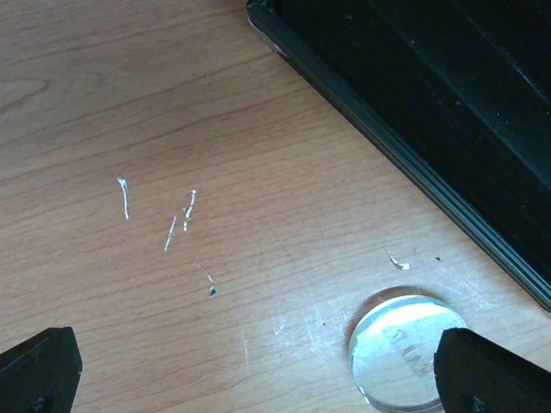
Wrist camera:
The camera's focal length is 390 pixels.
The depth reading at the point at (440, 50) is 0.163m.
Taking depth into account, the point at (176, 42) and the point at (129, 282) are 0.111m apart.
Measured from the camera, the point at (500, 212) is 0.175m away.
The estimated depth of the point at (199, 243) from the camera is 0.179m.
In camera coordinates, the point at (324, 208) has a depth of 0.179m.
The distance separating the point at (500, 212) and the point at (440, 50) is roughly 0.075m.
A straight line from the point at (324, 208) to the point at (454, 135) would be 0.063m long.
